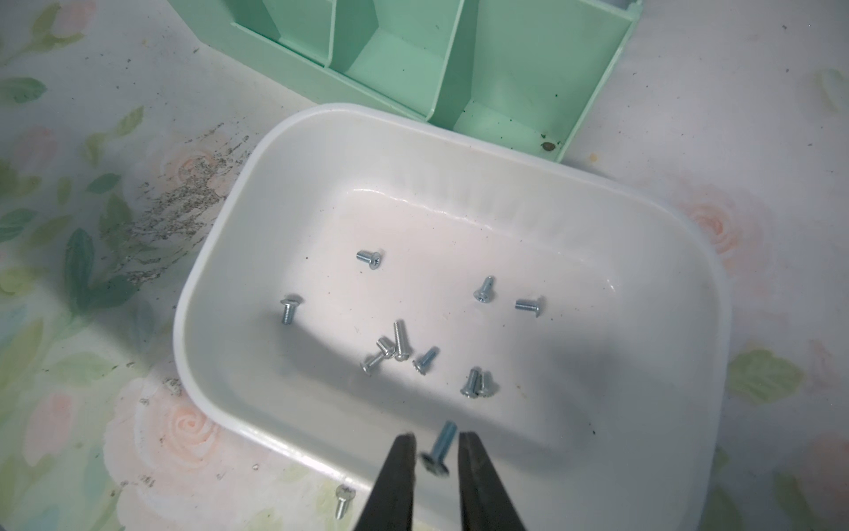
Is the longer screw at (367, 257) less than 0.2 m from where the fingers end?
Yes.
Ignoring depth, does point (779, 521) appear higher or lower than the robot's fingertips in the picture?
Lower.
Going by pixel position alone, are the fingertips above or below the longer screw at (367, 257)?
Below.
